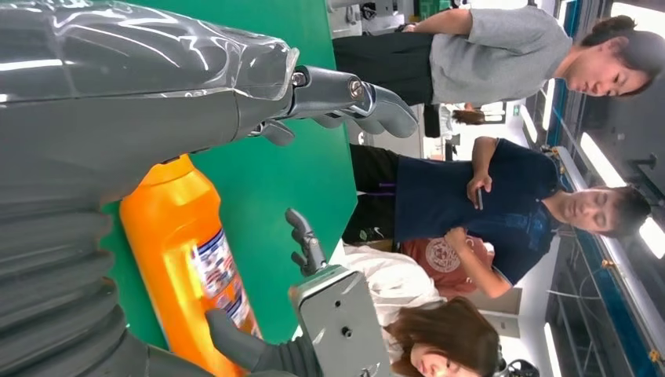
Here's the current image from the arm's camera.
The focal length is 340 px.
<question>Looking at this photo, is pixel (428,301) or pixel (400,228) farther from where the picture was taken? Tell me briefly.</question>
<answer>I'd go with pixel (400,228).</answer>
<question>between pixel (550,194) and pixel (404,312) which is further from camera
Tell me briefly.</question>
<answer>The more distant is pixel (550,194).</answer>
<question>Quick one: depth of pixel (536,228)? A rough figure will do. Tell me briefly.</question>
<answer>About 129 centimeters.</answer>
